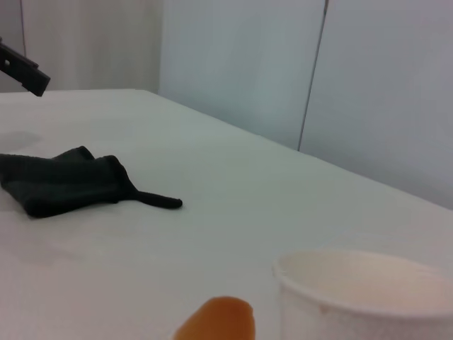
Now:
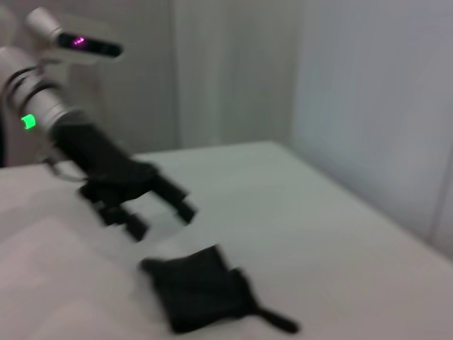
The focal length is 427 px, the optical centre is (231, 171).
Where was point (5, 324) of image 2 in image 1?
out of view
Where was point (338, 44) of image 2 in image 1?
out of view
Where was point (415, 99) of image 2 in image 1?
[277, 18]
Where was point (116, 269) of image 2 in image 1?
out of view
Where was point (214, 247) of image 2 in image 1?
[81, 148]
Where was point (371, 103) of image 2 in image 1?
[236, 32]
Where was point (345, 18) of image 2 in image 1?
out of view
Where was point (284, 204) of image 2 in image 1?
[158, 128]
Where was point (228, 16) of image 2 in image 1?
out of view
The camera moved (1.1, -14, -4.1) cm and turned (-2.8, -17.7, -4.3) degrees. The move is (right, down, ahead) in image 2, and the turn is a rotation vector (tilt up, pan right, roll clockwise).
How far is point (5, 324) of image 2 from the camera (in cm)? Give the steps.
Match in image 1: out of view, so can't triangulate
Estimated depth ≈ 40.9 cm
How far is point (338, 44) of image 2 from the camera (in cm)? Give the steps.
Match in image 1: out of view, so can't triangulate
Estimated depth ≈ 74.7 cm
